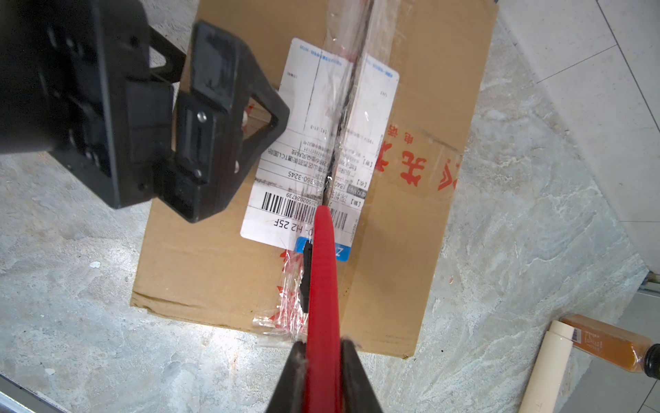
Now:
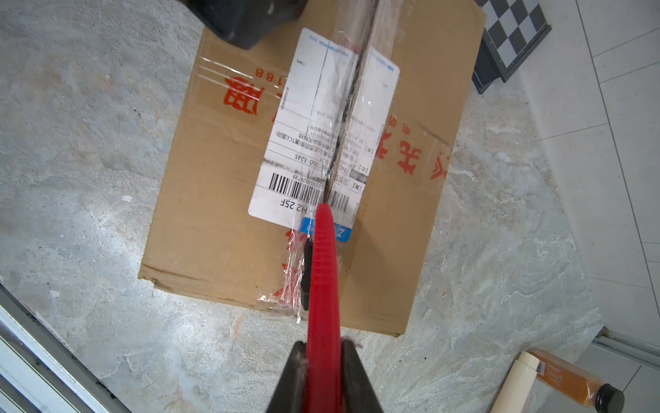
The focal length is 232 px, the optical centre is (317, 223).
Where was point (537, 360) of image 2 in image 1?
[572, 328]
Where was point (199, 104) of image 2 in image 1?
moved
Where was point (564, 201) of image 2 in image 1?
[578, 144]
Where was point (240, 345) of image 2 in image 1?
[241, 379]
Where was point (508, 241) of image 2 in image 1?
[517, 206]
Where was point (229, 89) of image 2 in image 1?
moved
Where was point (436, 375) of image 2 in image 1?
[458, 365]
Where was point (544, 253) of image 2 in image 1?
[562, 209]
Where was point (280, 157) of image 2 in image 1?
moved
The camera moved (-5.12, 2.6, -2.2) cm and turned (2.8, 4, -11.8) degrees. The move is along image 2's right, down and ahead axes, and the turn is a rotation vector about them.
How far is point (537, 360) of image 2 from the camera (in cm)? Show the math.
Match in image 1: (572, 328)
Lens distortion: small, but non-square pixels can throw off triangulation
Depth ≈ 40.7 cm
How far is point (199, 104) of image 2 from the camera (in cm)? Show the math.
Match in image 1: it moved, so can't triangulate
Depth ≈ 13.9 cm
